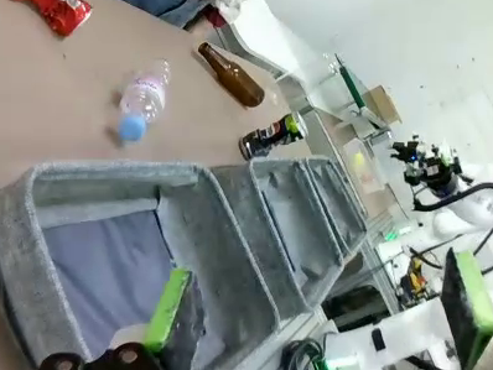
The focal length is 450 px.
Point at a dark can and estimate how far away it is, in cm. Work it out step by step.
Pixel: (286, 130)
Endpoints: (242, 152), (302, 122)
Apparent size = sqrt((302 - 242)^2 + (152 - 122)^2) = 67 px
Real size: about 12.9 cm
Distance from the camera = focal length * real size / apparent size = 450 * 12.9 / 67 = 86.6 cm
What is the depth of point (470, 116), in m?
3.307
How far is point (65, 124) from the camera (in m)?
0.477
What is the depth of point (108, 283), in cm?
41.1
